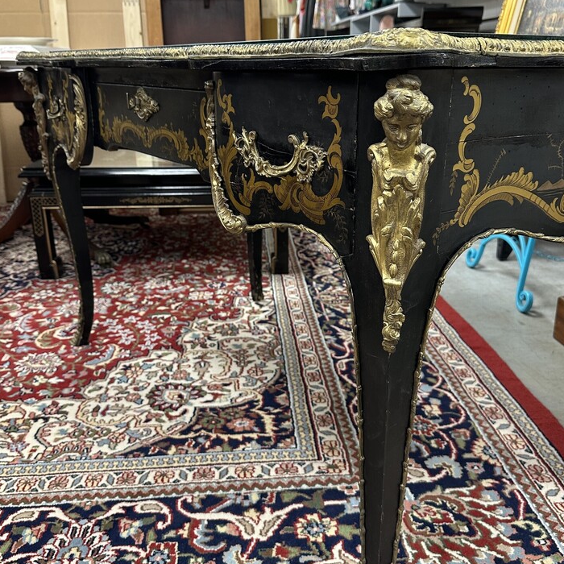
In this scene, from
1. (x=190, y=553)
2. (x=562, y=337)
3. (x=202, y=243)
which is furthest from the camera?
(x=202, y=243)

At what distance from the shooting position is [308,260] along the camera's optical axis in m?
2.77

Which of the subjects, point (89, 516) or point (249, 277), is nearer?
point (89, 516)

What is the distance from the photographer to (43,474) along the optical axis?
1.34 m

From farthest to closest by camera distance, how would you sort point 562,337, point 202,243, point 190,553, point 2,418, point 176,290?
point 202,243 → point 176,290 → point 562,337 → point 2,418 → point 190,553

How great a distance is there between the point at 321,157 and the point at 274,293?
1.60 meters

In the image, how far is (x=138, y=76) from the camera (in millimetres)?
1214

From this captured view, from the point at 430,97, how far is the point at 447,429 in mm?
1027

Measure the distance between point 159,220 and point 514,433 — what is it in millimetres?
2538

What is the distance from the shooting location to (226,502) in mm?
1235

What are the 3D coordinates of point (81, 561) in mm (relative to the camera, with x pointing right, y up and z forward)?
(-365, -510, 1095)

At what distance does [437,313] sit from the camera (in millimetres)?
2147

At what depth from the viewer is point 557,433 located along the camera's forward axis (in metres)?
1.44

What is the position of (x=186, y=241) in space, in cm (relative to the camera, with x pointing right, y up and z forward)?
(-50, 21, 309)

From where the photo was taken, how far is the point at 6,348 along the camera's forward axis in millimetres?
1945

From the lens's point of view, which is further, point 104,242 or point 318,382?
point 104,242

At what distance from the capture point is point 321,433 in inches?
57.6

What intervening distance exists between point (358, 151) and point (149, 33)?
3651mm

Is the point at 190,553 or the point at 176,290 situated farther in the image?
the point at 176,290

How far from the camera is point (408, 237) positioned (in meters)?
0.70

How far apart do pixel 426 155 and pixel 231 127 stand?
1.20 ft

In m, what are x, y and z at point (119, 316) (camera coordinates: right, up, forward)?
(-0.60, -0.13, 2.18)

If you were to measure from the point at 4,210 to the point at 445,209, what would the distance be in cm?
367
